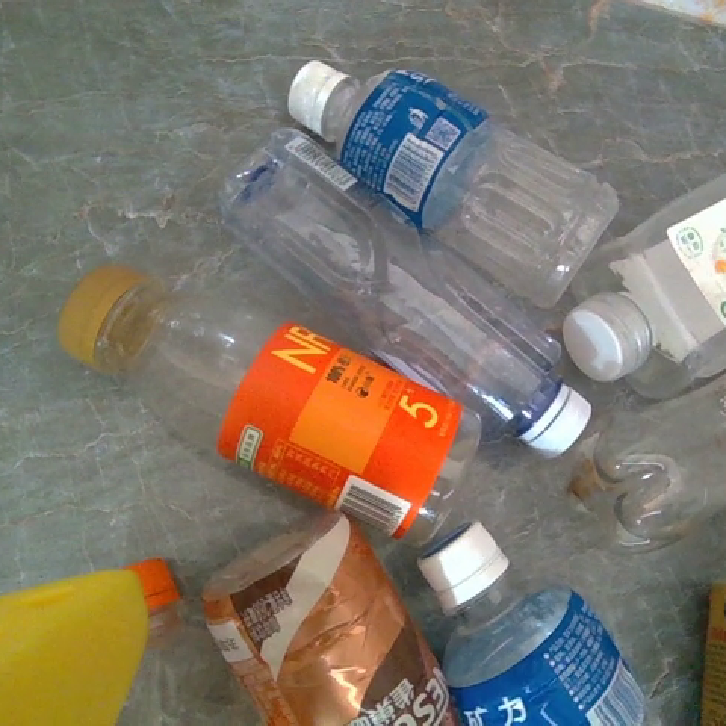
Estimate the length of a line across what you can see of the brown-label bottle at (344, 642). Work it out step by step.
Real size ≈ 5.5 cm
Edges: (250, 696), (404, 609)
Size in pixels = √((404 − 250)² + (696 − 609)²) = 177 px
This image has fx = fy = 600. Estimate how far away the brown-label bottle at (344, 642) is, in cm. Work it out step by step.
Distance = focal length × real size / size in pixels = 600 × 5.5 / 177 = 18.6 cm
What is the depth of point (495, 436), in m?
0.266
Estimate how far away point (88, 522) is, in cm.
22.9
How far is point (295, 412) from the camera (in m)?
0.205
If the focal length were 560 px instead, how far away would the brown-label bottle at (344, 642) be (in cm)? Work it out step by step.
Distance = focal length × real size / size in pixels = 560 × 5.5 / 177 = 17.4 cm
